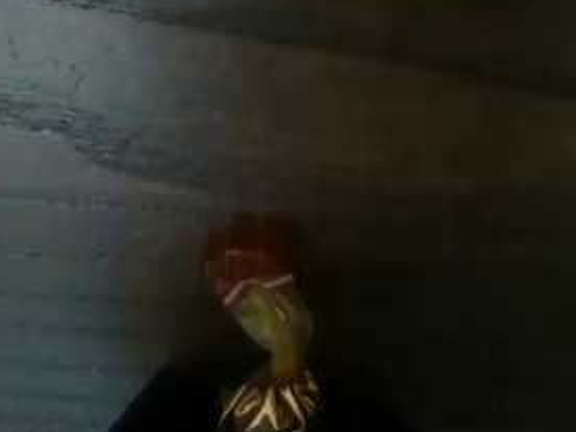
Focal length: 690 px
The image puts the spot at pixel x=324, y=226 at a depth of 9.2 centimetres.
Measured in 3D, the distance from the spot at pixel x=470, y=195 to the spot at pixel x=69, y=30 is 5.6 centimetres.
The z-distance from the camera to the spot at pixel x=69, y=30 is 8.3 centimetres.
In this image, the depth of the spot at pixel x=535, y=320 is roughly 9.7 centimetres.
Measured point to point, the spot at pixel x=364, y=1 and the spot at pixel x=535, y=320 are 5.0 centimetres apart.
